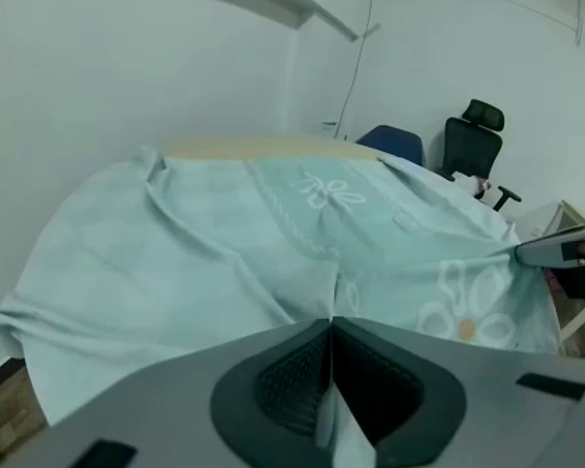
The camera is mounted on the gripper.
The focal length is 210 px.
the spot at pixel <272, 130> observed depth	127.8 cm
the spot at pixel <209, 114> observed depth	89.1 cm
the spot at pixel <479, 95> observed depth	97.6 cm
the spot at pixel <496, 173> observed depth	114.8 cm
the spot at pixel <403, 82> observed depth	126.1 cm
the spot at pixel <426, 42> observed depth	100.2 cm
